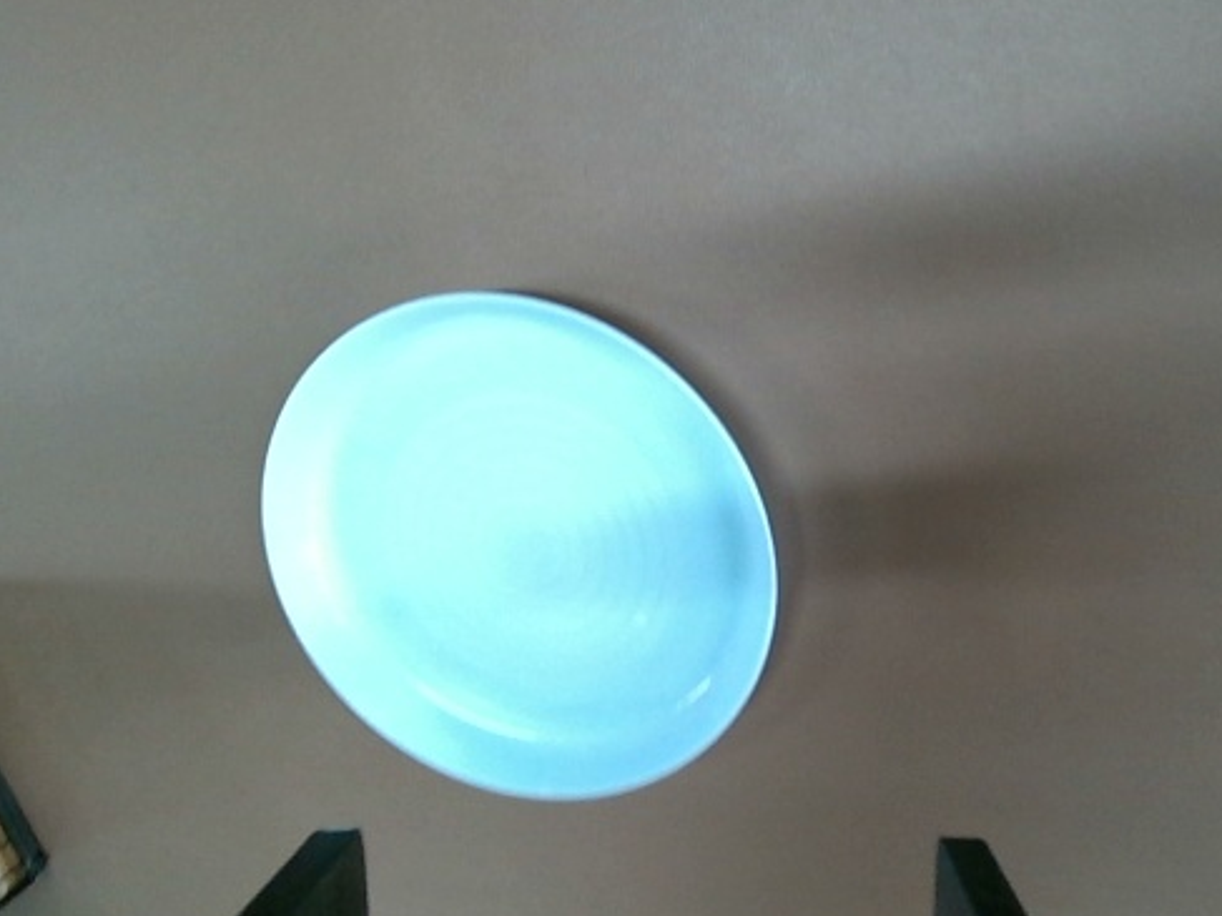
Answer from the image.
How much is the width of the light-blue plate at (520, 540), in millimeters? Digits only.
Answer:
189
